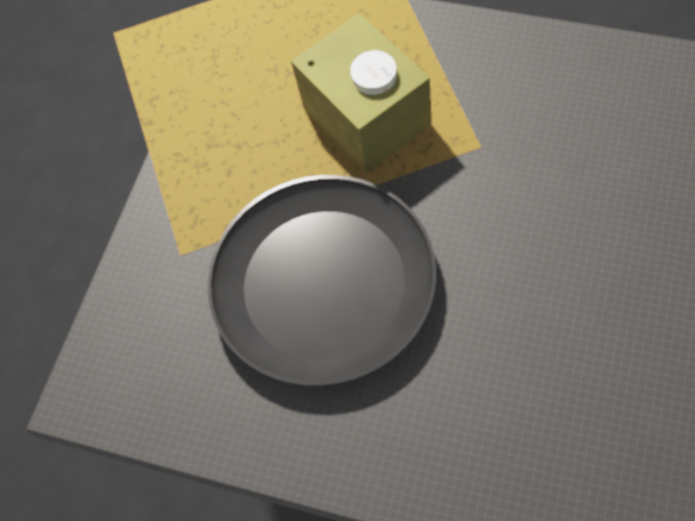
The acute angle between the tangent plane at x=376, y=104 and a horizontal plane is 0°.
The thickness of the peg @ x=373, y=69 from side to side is 43 millimetres.
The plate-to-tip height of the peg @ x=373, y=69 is 11 millimetres.
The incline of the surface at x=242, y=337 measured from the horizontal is 30°.
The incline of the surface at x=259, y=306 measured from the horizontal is 0°.
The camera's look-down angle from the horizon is 64°.
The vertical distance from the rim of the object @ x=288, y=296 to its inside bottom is 20 millimetres.
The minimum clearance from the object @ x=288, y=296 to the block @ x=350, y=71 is 21 millimetres.
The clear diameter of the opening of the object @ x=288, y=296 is 211 millimetres.
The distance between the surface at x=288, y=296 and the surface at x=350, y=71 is 228 millimetres.
